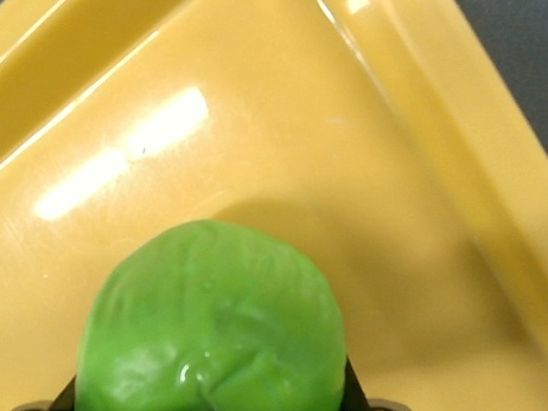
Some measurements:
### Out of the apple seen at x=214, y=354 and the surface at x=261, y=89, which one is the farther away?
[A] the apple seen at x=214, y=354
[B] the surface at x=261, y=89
[B] the surface at x=261, y=89

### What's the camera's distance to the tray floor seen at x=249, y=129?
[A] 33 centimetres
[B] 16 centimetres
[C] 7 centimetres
[B] 16 centimetres

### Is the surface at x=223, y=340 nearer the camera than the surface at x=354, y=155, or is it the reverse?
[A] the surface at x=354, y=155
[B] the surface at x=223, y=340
[B] the surface at x=223, y=340

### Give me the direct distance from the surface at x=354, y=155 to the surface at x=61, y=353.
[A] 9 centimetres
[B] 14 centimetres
[B] 14 centimetres

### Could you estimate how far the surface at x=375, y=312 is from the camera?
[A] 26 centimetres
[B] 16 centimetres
[B] 16 centimetres

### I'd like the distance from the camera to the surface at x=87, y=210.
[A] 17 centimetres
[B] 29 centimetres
[A] 17 centimetres

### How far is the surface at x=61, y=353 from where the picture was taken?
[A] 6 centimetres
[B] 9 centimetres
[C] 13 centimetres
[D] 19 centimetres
[D] 19 centimetres

